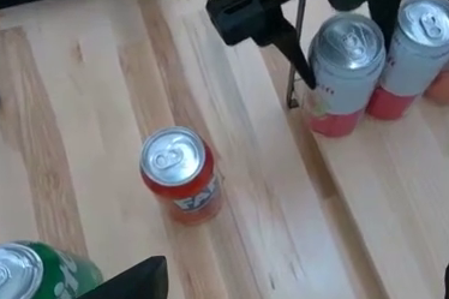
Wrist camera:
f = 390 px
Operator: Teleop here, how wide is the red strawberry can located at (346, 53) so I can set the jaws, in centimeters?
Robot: Best guess: 6.3 centimeters.
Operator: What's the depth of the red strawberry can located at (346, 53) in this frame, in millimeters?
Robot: Estimated at 322 millimeters.
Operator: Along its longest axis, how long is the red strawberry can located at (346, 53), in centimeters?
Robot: It's 12.1 centimeters long.
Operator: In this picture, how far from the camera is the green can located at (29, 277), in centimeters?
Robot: Roughly 29.1 centimeters from the viewpoint.
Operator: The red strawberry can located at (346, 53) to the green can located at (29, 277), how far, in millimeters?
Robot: Just about 306 millimeters.
